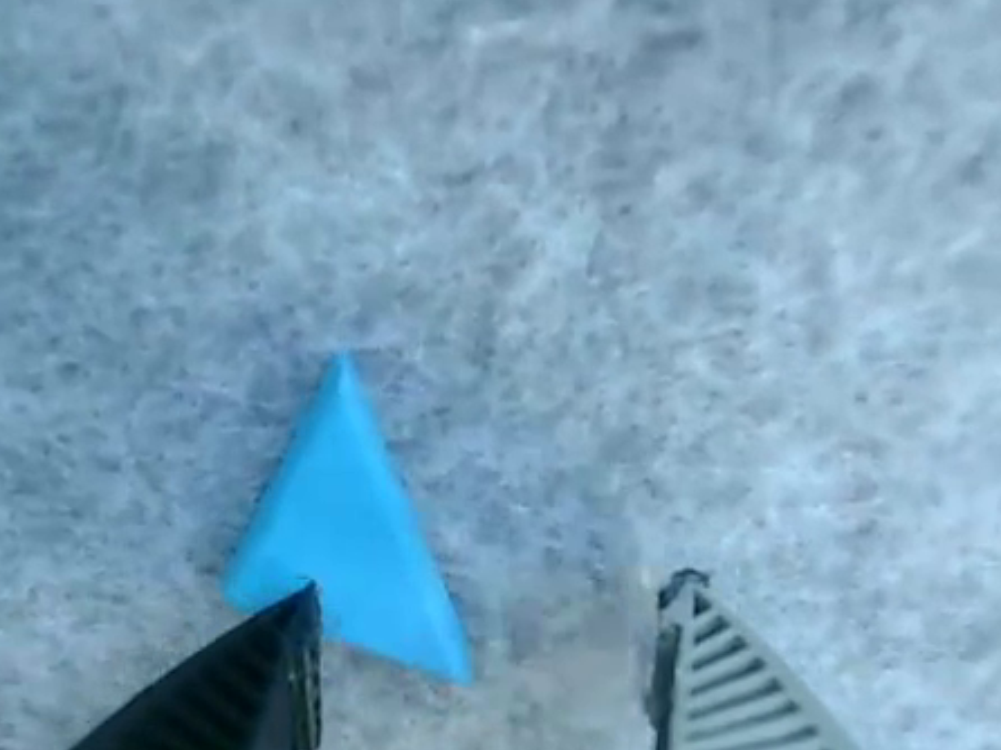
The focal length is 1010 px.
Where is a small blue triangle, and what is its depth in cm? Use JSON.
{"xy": [344, 526], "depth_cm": 12.0}
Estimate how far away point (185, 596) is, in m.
0.129
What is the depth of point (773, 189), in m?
0.105
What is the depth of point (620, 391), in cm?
11.7
